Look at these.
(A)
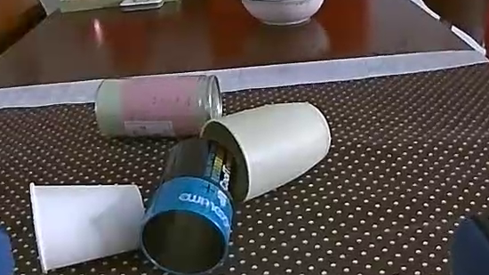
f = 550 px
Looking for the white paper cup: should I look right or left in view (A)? left
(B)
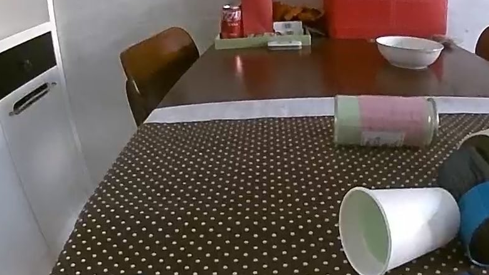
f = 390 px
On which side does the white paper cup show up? right
